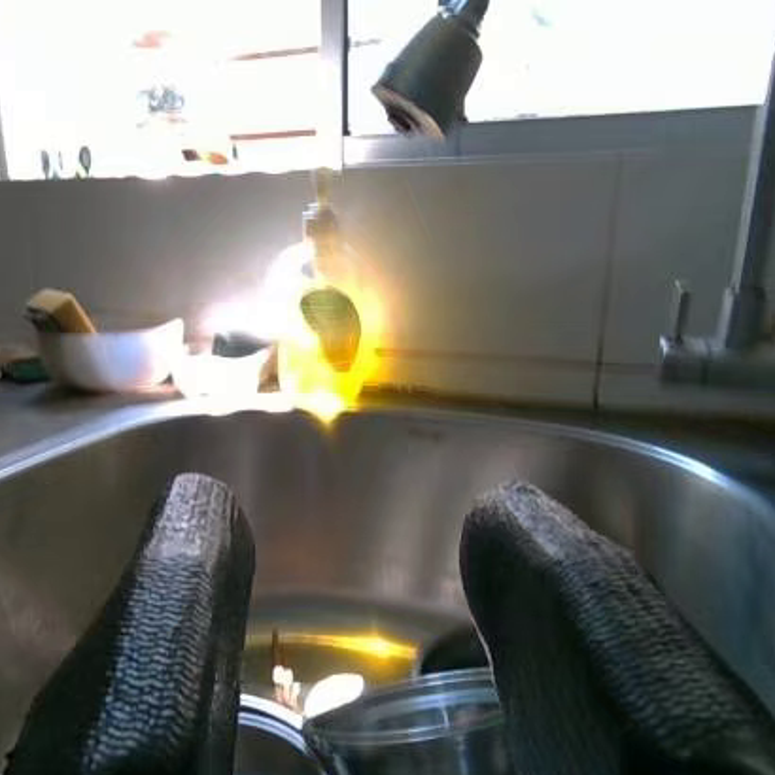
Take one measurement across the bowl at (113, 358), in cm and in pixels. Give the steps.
Physical size ≈ 12.1 cm
Endpoints: (46, 365), (179, 352)
Apparent size = √((179 - 46)² + (365 - 352)²) = 134 px
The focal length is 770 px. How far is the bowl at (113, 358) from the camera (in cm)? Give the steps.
Depth = focal length · physical size / apparent size = 770 · 12.1 / 134 = 69.5 cm
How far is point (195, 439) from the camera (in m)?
0.632
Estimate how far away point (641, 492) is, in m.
0.521
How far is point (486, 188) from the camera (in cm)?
60.4
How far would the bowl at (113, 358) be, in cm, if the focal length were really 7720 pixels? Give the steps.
Depth = focal length · physical size / apparent size = 7720 · 12.1 / 134 = 697.1 cm
